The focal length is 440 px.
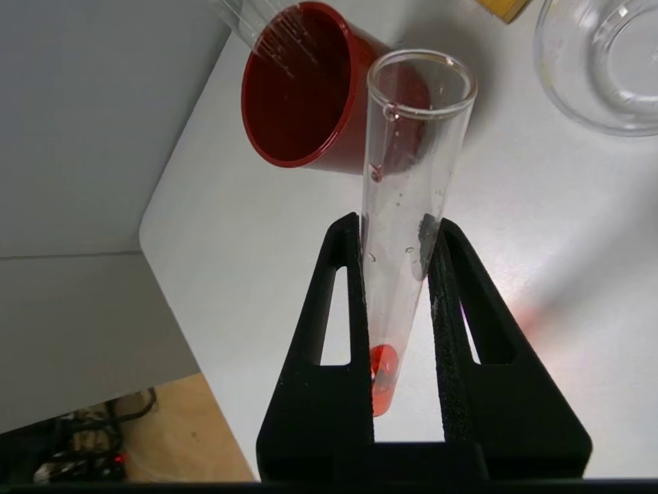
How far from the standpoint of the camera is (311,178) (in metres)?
0.348

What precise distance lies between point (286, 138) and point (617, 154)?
0.578ft

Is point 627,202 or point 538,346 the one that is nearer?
point 627,202

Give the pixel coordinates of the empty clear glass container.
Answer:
(561, 90)

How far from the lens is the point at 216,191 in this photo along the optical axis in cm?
43.1

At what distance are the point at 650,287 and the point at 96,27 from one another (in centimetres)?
41.1

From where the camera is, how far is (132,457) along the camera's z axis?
2.335 m

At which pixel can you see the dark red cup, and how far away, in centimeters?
[297, 90], 26.3 centimeters

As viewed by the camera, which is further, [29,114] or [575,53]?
[29,114]

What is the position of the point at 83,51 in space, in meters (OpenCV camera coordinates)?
(-0.193, -0.154, 0.359)

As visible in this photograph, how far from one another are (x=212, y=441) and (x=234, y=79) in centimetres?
176.1

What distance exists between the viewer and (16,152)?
390mm

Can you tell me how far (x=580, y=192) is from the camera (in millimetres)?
220

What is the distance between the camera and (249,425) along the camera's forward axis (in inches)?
16.14

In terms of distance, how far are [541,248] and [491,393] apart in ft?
0.605

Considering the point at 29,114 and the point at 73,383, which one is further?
the point at 73,383

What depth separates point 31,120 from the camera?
376 millimetres

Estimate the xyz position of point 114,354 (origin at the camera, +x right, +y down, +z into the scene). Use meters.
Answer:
(-0.333, 0.167, 0.709)

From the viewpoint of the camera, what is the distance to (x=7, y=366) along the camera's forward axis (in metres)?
0.587
